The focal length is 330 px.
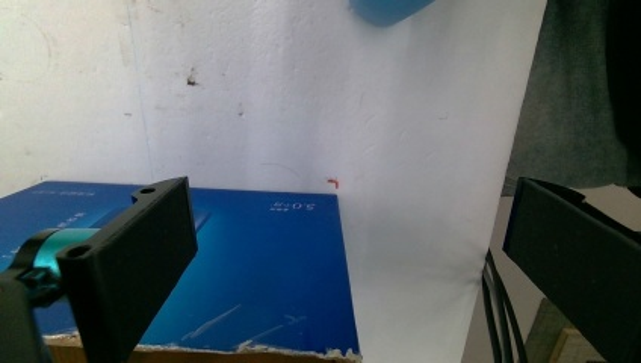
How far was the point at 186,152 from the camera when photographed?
0.27 meters

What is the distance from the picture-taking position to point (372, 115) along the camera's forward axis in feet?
0.84

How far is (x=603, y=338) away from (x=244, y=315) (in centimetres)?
12.0

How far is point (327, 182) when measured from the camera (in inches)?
10.84

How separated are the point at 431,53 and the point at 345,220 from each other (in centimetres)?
14.9

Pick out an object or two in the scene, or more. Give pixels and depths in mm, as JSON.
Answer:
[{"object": "box", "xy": [257, 265], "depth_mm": 177}]

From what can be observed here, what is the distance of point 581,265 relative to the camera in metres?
0.07

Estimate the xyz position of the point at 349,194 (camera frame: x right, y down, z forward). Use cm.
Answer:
(2.5, 1.1, 27.9)

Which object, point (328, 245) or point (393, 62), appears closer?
point (328, 245)

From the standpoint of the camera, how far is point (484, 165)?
0.27m

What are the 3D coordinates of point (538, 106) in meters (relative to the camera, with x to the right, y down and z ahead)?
(0.228, -0.078, 0.341)

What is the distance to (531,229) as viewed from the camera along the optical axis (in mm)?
86

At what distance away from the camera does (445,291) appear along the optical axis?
0.31 meters

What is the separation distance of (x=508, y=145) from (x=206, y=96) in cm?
24.5

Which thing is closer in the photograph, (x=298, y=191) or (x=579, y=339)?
(x=298, y=191)

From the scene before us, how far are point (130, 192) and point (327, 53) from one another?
0.614 ft

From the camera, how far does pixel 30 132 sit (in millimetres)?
258

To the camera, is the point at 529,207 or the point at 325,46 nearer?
the point at 529,207
